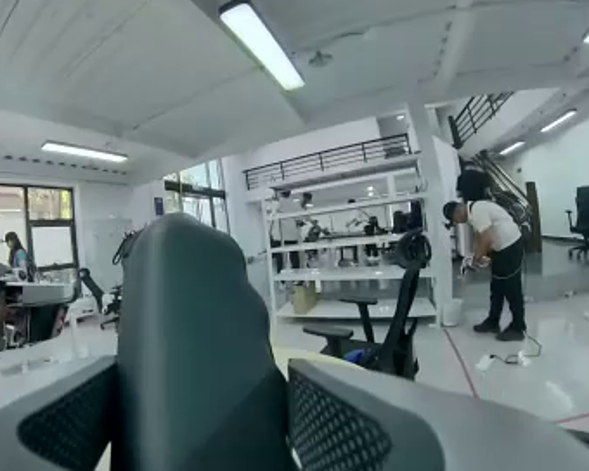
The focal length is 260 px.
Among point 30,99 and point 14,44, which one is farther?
point 30,99

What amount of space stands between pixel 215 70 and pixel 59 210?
3.827 metres

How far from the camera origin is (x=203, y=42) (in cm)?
180.8

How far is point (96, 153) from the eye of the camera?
250.0 cm

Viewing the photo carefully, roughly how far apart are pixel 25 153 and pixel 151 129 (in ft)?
6.893

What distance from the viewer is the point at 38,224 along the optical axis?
3.010 metres

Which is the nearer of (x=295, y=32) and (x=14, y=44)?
(x=14, y=44)

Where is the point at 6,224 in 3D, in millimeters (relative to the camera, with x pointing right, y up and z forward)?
(-4421, 163, 2461)

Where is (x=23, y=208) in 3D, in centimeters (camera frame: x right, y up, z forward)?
(-433.1, 44.6, 274.2)

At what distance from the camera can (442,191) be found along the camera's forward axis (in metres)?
3.152

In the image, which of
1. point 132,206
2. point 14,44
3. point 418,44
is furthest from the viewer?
point 132,206

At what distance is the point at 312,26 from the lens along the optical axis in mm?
1979

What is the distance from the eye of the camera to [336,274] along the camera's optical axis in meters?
3.279

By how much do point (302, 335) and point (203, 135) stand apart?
3177 millimetres

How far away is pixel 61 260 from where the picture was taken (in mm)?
3409

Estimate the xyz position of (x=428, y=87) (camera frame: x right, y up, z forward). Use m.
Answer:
(1.843, 1.843, 3.209)

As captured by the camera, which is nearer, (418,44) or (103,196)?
(418,44)

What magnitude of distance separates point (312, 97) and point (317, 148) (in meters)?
5.946

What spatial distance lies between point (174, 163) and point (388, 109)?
359.2 centimetres

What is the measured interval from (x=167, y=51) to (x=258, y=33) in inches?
36.04

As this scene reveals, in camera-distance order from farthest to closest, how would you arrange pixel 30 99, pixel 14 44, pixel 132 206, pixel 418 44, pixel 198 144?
pixel 132 206 > pixel 198 144 > pixel 418 44 > pixel 30 99 > pixel 14 44

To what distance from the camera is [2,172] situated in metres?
2.270

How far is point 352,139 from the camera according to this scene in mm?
9026
